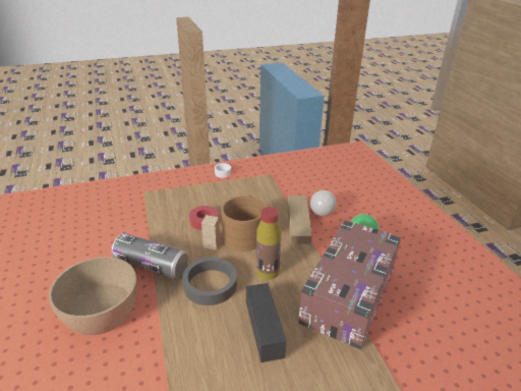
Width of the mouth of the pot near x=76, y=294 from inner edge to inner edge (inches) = 4.9
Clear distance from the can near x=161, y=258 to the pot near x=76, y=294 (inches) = 1.2
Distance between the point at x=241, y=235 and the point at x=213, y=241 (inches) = 2.3
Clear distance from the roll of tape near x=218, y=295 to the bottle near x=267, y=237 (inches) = 1.6
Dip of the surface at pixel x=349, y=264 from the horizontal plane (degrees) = 0
